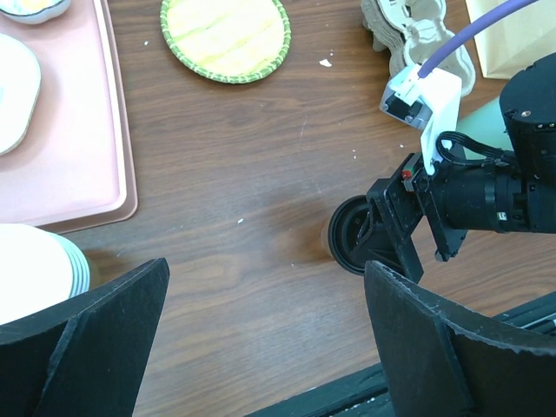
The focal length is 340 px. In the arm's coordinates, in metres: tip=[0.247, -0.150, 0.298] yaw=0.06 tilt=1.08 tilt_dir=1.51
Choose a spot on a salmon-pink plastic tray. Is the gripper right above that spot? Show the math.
Salmon-pink plastic tray: at (68, 178)
Going straight down, the gripper lands at: (223, 281)
Offset right in the picture ≈ -0.182 m
Offset up in the picture ≈ 0.112 m
Picture right, in the arm's axes = (cos(yaw), sin(yaw)) = (cos(0.06), sin(0.06)) = (0.998, 0.060)
Picture up, in the arm's axes = (-sin(yaw), cos(yaw)) = (-0.060, 0.998)
Move = offset right × picture right + offset up × picture up = -0.182 × (0.998, 0.060) + 0.112 × (-0.060, 0.998) = (-0.188, 0.101) m
Goal = tip + move = (0.247, -0.150) + (-0.188, 0.101) = (0.059, -0.049) m
Distance to move = √((-0.188)² + 0.101²) = 0.213 m
Lined up (within 0.02 m)? 0.213 ≥ 0.02, so no
